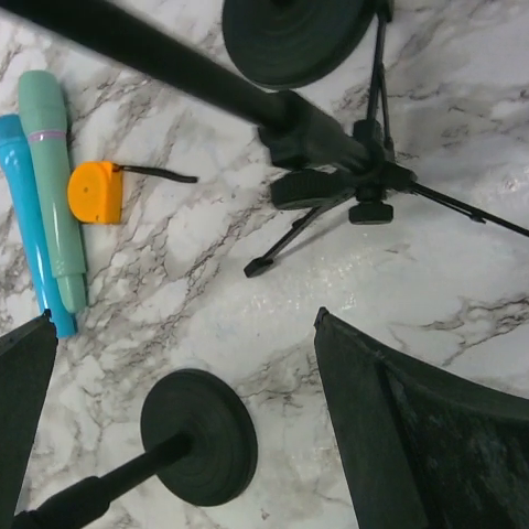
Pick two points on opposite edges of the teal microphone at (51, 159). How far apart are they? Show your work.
Real size ~ 23.4 cm
Endpoints: (34, 71), (81, 310)
Size in the image = sqrt((81 - 34)**2 + (310 - 71)**2) = 244 px
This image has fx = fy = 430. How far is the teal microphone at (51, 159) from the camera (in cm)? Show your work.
Distance = focal length * real size / size in the image = 430 * 23.4 / 244 = 41.2 cm
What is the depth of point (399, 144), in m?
0.26
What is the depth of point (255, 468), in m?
0.33
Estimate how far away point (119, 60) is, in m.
0.08
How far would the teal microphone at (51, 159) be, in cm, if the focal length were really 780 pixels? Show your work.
Distance = focal length * real size / size in the image = 780 * 23.4 / 244 = 74.8 cm
